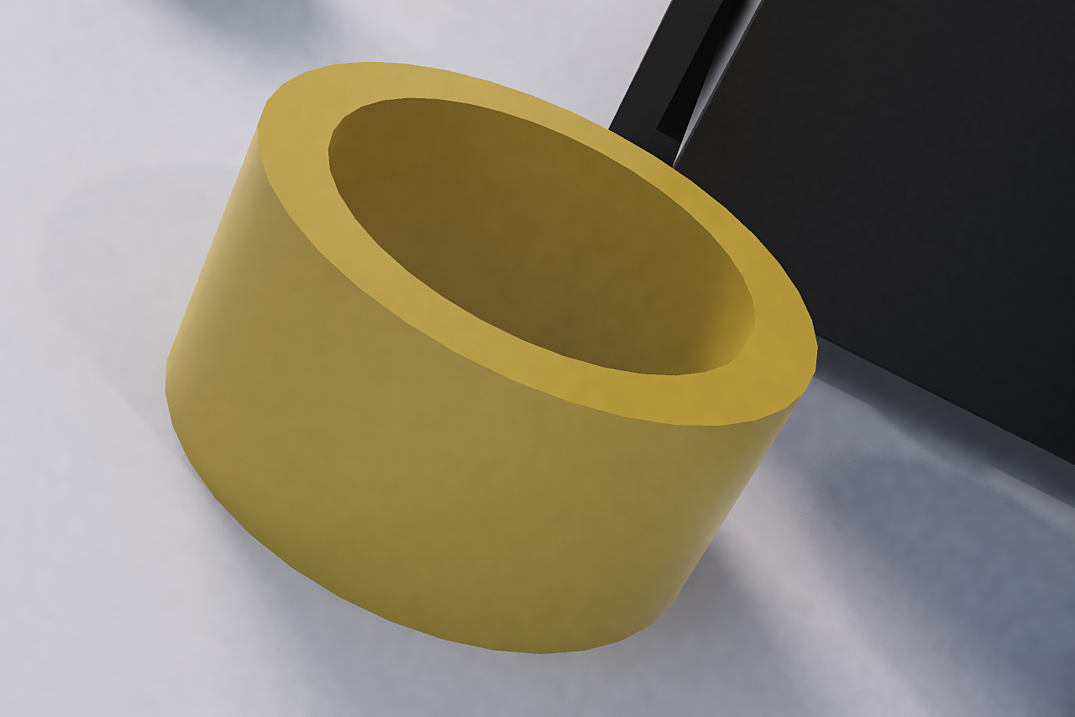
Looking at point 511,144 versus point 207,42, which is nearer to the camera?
point 511,144

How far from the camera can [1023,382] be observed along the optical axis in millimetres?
377

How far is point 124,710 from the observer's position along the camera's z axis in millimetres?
232

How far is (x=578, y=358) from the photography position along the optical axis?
33.6 cm

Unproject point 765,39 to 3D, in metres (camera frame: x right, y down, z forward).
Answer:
(0.046, -0.064, 0.355)

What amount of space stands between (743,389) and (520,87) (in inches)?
8.01

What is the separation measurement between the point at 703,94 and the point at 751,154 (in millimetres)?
92

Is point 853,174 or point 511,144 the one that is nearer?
point 511,144

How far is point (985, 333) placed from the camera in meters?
0.374

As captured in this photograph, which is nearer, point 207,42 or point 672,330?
point 672,330

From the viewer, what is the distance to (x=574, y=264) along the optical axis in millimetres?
331

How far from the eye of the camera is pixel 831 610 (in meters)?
0.321

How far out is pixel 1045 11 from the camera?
34.1 centimetres

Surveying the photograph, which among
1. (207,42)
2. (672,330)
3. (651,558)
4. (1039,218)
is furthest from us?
(207,42)

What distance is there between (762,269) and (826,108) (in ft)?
0.211

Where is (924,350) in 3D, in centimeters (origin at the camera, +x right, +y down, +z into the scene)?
(8.3, -0.2, 37.9)

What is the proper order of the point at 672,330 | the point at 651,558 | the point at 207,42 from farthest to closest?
the point at 207,42 > the point at 672,330 > the point at 651,558

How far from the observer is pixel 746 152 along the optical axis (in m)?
0.366

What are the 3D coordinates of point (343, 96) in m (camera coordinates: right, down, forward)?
(-0.033, -0.044, 0.294)

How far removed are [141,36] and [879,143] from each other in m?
0.163

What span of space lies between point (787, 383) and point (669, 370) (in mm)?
44

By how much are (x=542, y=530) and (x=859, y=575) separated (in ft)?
0.321

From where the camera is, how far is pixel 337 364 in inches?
9.96
